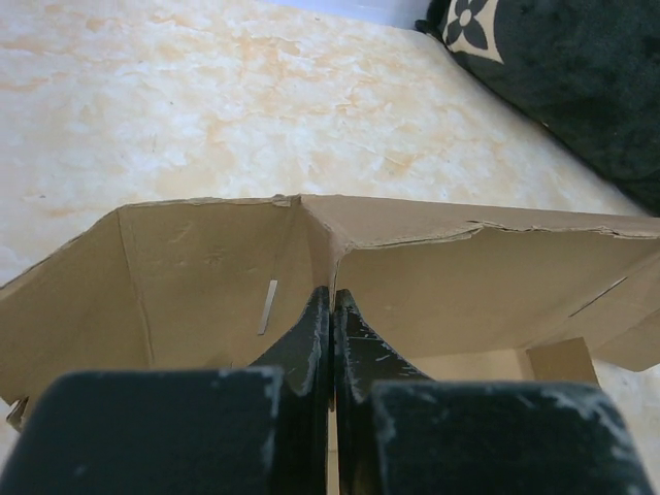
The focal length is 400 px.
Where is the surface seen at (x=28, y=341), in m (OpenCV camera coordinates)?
(-0.119, 0.036, 0.154)

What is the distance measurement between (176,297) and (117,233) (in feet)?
0.177

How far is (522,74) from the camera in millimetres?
499

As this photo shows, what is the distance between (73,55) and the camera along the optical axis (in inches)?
14.66

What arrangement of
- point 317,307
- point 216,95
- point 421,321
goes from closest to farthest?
point 317,307
point 421,321
point 216,95

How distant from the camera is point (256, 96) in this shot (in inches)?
16.69

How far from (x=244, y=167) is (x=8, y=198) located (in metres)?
0.182

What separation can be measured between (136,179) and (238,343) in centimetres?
17.0

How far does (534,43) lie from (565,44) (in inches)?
1.32

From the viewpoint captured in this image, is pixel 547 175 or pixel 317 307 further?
pixel 547 175

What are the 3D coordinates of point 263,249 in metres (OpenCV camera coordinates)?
(-0.038, 0.000, 0.211)

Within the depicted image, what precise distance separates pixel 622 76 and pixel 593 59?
0.036 metres

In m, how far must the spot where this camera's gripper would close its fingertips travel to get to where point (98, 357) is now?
0.131

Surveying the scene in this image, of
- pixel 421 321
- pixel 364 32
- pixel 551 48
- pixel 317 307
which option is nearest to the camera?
pixel 317 307

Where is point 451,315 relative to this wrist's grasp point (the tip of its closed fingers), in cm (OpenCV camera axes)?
(8.7, 3.2, 15.6)

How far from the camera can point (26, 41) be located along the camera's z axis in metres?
0.362

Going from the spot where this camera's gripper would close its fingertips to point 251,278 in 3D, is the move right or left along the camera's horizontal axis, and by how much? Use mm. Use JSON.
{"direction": "left", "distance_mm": 48}

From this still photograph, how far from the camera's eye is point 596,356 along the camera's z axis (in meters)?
0.408

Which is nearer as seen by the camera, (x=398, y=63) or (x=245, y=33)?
(x=245, y=33)

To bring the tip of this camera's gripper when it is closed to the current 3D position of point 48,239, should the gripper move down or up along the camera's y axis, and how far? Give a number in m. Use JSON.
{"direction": "up", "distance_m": 0.025}

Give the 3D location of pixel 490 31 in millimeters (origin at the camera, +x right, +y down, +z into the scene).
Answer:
(194, -271, 498)

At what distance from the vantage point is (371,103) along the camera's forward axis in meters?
0.481

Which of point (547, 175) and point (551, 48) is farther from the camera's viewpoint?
point (547, 175)

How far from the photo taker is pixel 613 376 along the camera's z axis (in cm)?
40.8

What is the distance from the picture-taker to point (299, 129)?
42.3cm

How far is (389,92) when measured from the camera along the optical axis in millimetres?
502

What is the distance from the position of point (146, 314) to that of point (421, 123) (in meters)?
0.394
